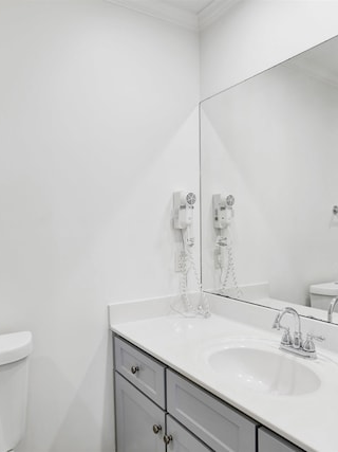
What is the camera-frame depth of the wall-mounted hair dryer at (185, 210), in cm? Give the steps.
Edge pixels: (181, 191), (180, 230)
Physical size parallel to the image plane ≈ 20.5 cm
Size in pixels = √((181 − 180)² + (230 − 191)²) = 39 px
Focal length ≈ 350 px
Distance from the camera = focal length × physical size / size in pixels = 350 × 20.5 / 39 = 184.0 cm
